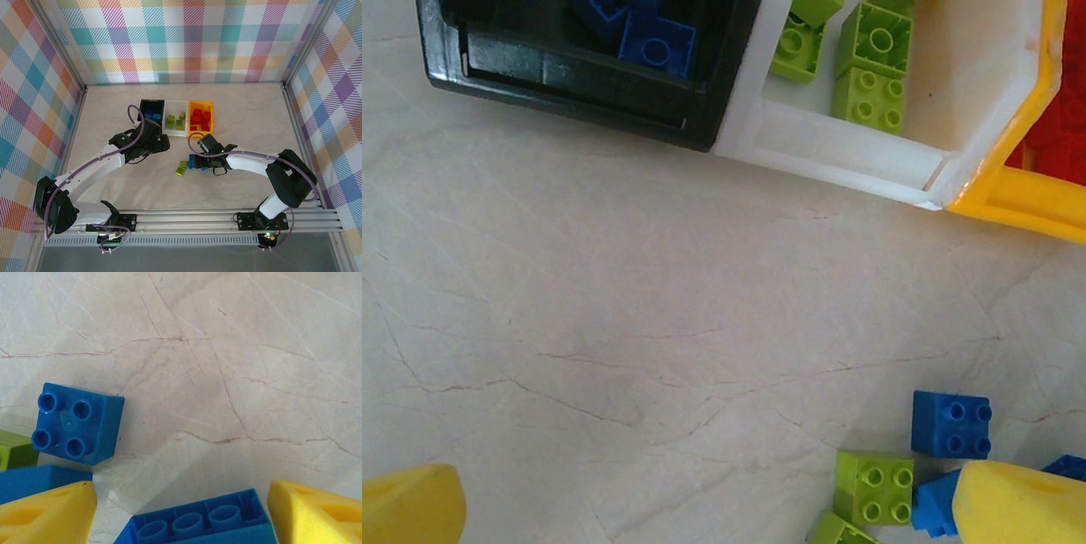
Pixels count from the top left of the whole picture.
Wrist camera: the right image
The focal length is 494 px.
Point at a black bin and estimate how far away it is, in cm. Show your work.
Location: (561, 93)
Endpoints: (427, 75), (736, 75)
Span in the image = 736 - 427 = 309 px
True span: about 12.3 cm
Depth = focal length * true span / span in the image = 494 * 12.3 / 309 = 19.7 cm
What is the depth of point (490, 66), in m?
0.194
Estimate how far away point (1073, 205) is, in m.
0.250
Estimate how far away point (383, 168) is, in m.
0.215
